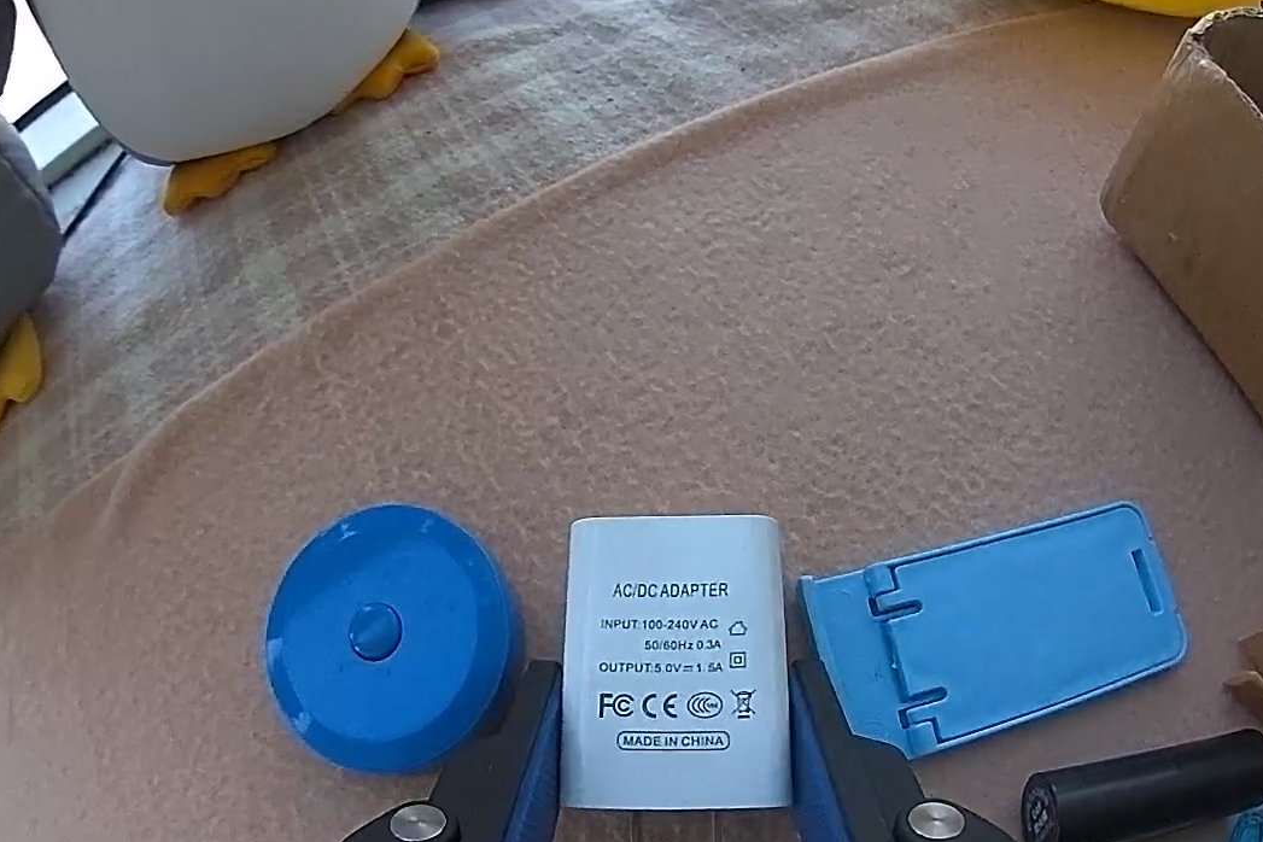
What gripper opening do I need for the white AC adapter?
A: 0.033 meters
B: 0.073 meters
A: 0.033 meters
Let me check the distance from the white AC adapter near (674,604) to the black cylinder near (1076,812).
A: 0.076 meters
B: 0.109 meters
C: 0.054 meters
D: 0.155 meters
A: 0.076 meters
